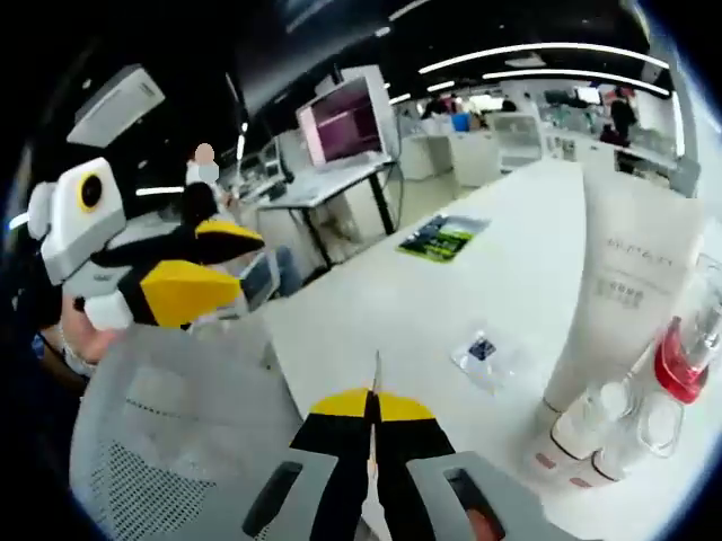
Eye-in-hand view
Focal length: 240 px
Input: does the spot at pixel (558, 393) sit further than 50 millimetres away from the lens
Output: yes
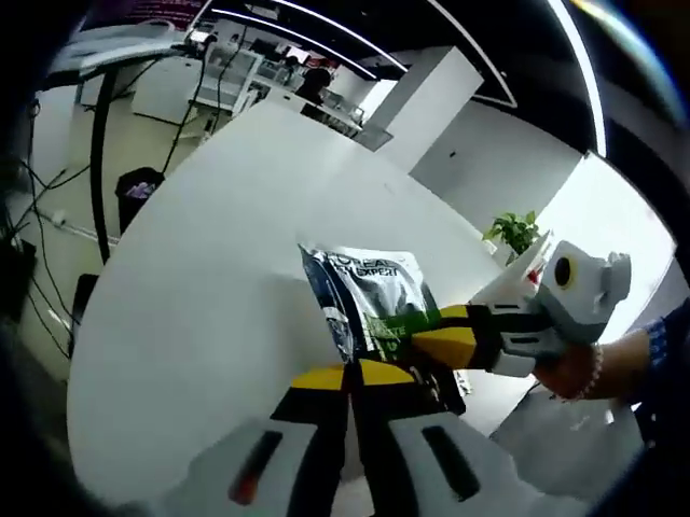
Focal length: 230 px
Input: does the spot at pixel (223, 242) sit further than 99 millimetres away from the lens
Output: yes
